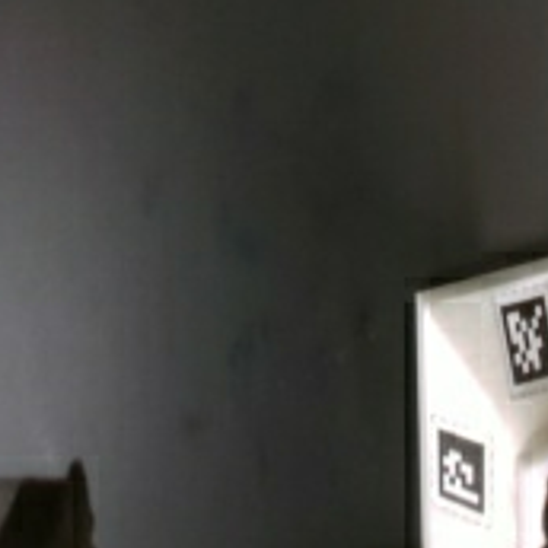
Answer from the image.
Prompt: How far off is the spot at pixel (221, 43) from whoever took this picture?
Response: 7.8 inches

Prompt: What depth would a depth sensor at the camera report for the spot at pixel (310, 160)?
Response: 8.3 inches

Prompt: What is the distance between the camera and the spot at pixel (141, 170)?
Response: 8.1 inches

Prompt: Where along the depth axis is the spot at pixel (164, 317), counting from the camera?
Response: 8.5 inches

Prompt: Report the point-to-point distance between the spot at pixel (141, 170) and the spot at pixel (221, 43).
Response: 1.7 inches

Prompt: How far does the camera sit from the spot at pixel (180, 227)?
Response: 8.3 inches

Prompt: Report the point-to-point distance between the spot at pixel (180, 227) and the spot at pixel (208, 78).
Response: 1.5 inches

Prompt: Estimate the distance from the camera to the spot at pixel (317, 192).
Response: 8.4 inches

